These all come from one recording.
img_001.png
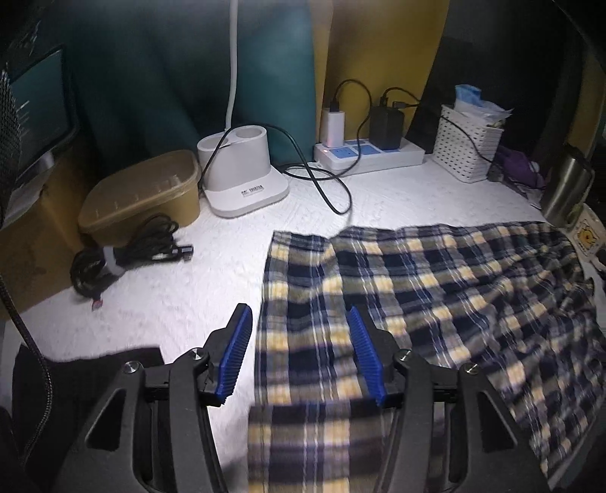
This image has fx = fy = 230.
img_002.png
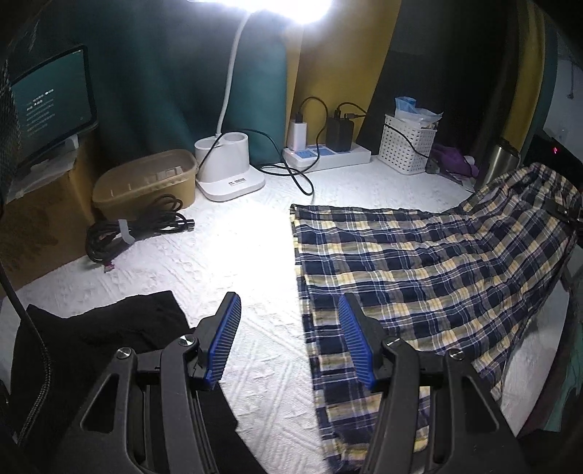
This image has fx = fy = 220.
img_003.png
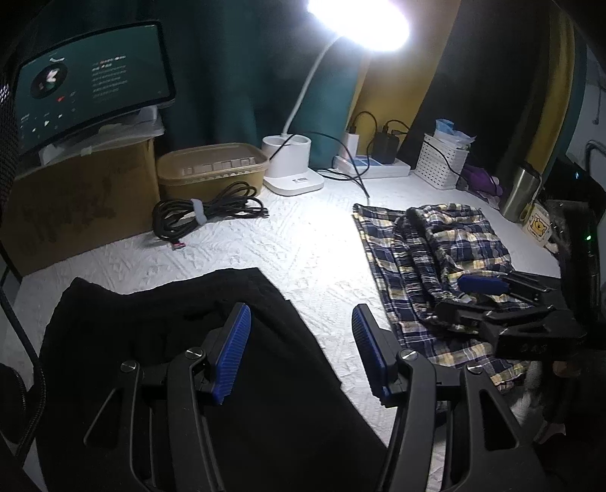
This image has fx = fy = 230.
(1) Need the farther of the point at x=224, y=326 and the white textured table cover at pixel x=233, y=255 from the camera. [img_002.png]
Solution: white textured table cover at pixel x=233, y=255
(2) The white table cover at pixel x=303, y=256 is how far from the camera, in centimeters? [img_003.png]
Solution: 26.1
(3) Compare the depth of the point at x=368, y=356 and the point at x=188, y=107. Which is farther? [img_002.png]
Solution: point at x=188, y=107
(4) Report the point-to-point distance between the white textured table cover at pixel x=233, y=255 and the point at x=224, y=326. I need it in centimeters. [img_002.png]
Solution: 15.8
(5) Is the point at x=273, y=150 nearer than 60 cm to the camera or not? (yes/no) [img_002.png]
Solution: yes
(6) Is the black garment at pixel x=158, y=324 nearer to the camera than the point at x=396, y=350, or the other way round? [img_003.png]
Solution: point at x=396, y=350
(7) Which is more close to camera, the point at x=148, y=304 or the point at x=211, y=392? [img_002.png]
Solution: point at x=211, y=392
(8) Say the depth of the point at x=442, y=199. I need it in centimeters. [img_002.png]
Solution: 36.9
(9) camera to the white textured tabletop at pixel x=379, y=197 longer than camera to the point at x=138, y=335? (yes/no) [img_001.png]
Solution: yes
